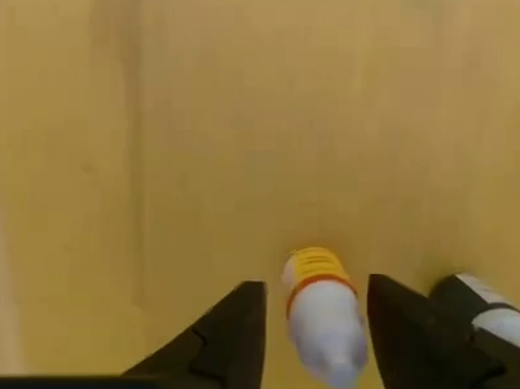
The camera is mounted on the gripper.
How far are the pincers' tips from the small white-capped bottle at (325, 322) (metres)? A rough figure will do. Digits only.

0.02

